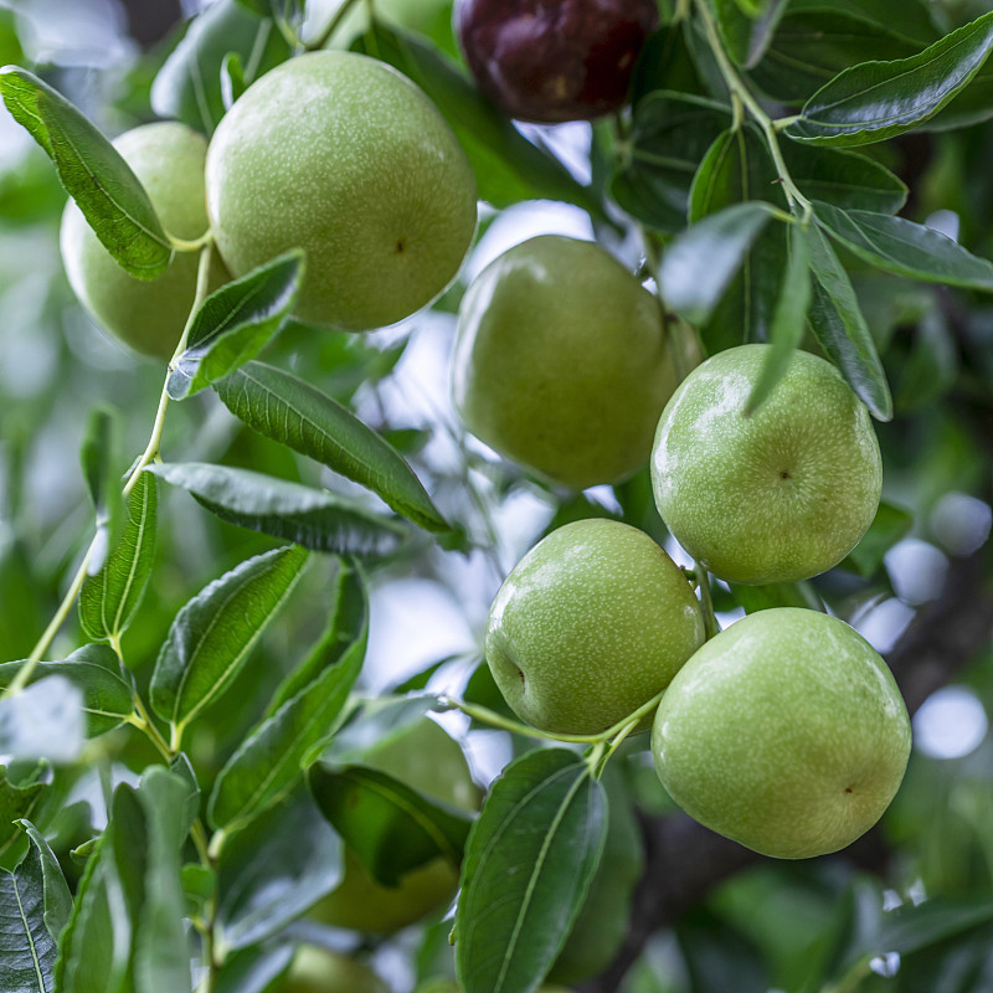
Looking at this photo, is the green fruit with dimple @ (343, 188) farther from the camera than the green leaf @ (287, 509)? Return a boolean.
True

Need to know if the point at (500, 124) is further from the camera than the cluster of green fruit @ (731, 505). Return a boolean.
True

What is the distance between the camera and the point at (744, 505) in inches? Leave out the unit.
8.4

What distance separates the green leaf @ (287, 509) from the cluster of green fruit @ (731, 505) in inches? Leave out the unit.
2.3

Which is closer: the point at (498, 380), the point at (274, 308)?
point at (274, 308)

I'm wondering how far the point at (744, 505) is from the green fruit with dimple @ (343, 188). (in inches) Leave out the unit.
2.9

